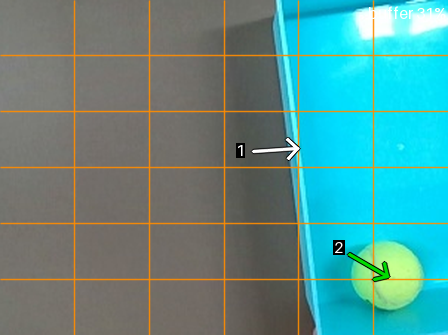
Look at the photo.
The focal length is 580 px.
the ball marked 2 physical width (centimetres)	6.6
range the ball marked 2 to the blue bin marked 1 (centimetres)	16.0
